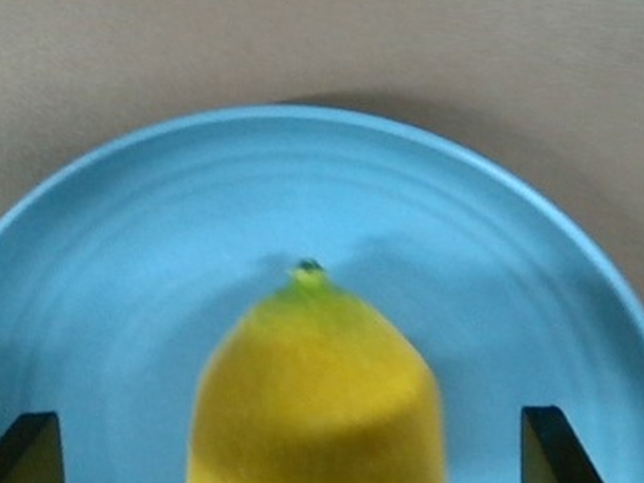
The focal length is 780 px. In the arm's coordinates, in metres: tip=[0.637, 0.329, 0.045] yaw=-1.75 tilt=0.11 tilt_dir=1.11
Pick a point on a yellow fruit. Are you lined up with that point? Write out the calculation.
Yellow fruit: pixel (314, 443)
Going straight down, the gripper lands at: (293, 419)
Offset right in the picture ≈ 0.006 m
Offset up in the picture ≈ 0.000 m
Picture right, in the arm's axes = (cos(yaw), sin(yaw)) = (cos(-1.75), sin(-1.75)) = (-0.178, -0.984)
Picture up, in the arm's axes = (-sin(yaw), cos(yaw)) = (0.984, -0.178)
Move = offset right · picture right + offset up · picture up = 0.006 · (-0.178, -0.984) + 0.000 · (0.984, -0.178) = (-0.001, -0.006) m
Goal = tip + move = (0.637, 0.329) + (-0.001, -0.006) = (0.636, 0.323) m
Distance to move = √((-0.001)² + (-0.006)²) = 0.006 m
Lined up (within 0.02 m)? 0.006 < 0.02, so yes
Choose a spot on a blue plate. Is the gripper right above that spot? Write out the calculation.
Blue plate: pixel (91, 304)
Going straight down, the gripper lands at: (293, 419)
Offset right in the picture ≈ -0.059 m
Offset up in the picture ≈ 0.013 m
Picture right, in the arm's axes = (cos(yaw), sin(yaw)) = (cos(-1.75), sin(-1.75)) = (-0.178, -0.984)
Picture up, in the arm's axes = (-sin(yaw), cos(yaw)) = (0.984, -0.178)
Move = offset right · picture right + offset up · picture up = -0.059 · (-0.178, -0.984) + 0.013 · (0.984, -0.178) = (0.023, 0.056) m
Goal = tip + move = (0.637, 0.329) + (0.023, 0.056) = (0.660, 0.385) m
Distance to move = √(0.023² + 0.056²) = 0.061 m
Lined up (within 0.02 m)? 0.061 ≥ 0.02, so no
